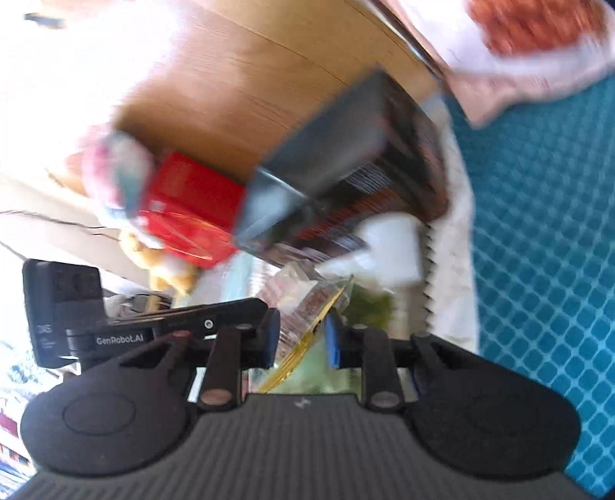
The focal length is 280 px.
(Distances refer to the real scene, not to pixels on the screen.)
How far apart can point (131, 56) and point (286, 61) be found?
0.704 feet

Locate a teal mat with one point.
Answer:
(546, 230)

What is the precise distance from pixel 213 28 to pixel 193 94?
10.6cm

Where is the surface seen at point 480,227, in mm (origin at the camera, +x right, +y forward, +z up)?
(107, 145, 10)

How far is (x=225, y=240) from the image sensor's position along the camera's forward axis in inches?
17.77

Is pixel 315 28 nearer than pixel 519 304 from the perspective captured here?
No

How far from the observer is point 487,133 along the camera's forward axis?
0.161 meters

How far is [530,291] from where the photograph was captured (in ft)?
0.337

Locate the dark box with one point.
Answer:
(346,173)

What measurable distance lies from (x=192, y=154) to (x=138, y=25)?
23.1 centimetres

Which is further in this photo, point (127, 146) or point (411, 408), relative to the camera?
point (127, 146)

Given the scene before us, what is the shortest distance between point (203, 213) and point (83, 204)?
1.862 feet

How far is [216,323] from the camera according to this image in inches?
7.19

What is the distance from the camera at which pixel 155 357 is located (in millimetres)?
73

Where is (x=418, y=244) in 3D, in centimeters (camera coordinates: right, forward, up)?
(7.9, 17.9, 0.1)

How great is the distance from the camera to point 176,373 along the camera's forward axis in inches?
2.58

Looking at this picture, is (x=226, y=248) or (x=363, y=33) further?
(x=226, y=248)

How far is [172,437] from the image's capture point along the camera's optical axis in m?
0.041

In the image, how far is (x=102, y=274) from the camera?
2.404ft
